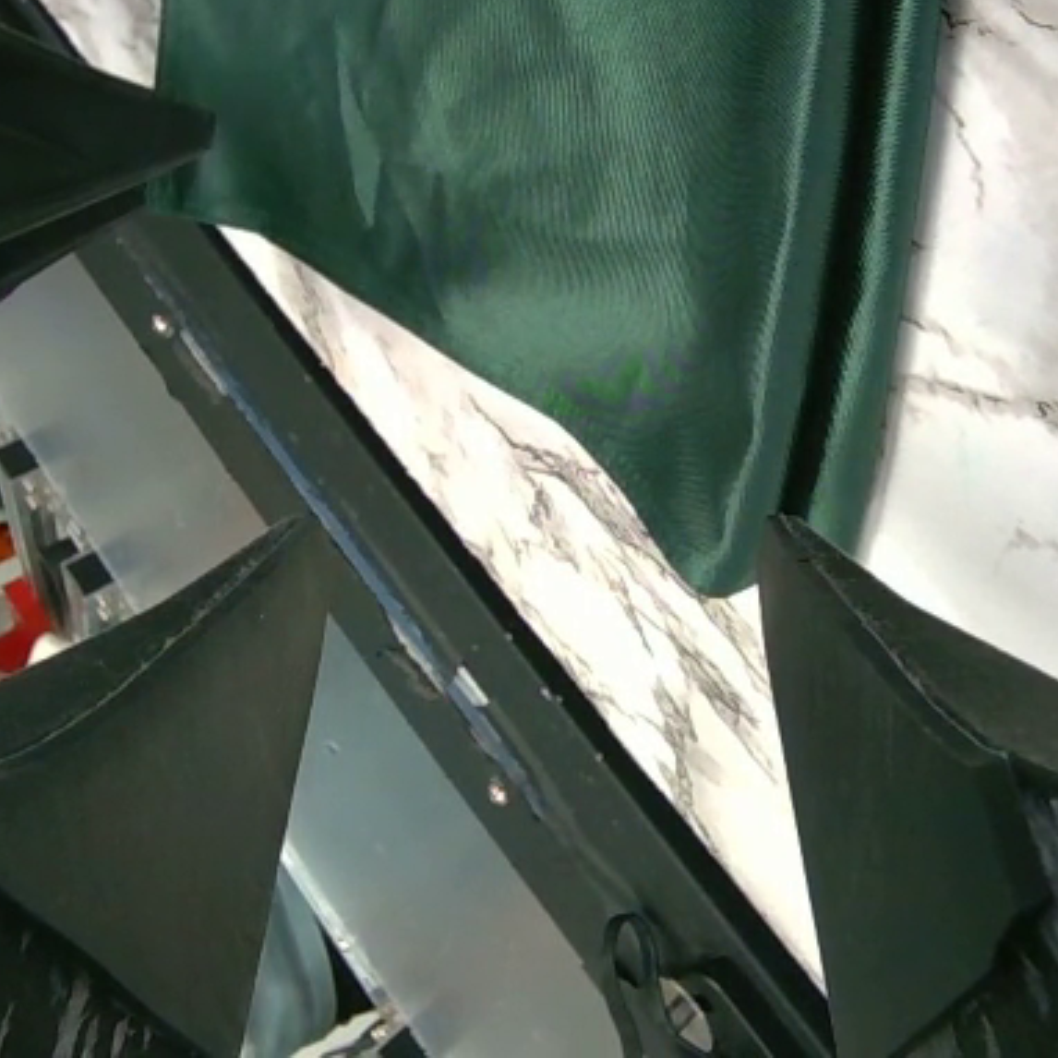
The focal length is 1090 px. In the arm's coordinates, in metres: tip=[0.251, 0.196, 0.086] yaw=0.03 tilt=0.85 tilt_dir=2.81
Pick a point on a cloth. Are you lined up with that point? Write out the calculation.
Cloth: at (555, 18)
Going straight down, the gripper lands at: (812, 371)
Offset right in the image ≈ -0.073 m
Offset up in the image ≈ 0.043 m
Image right, in the arm's axes = (cos(yaw), sin(yaw)) = (cos(0.03), sin(0.03)) = (1.000, 0.030)
Image up, in the arm's axes = (-sin(yaw), cos(yaw)) = (-0.030, 1.000)
Move = offset right · image right + offset up · image up = -0.073 · (1.000, 0.030) + 0.043 · (-0.030, 1.000) = (-0.074, 0.041) m
Target = tip + move = (0.251, 0.196) + (-0.074, 0.041) = (0.177, 0.237) m
Distance to move = √((-0.074)² + 0.041²) = 0.085 m
Lined up (within 0.02 m)? 0.085 ≥ 0.02, so no
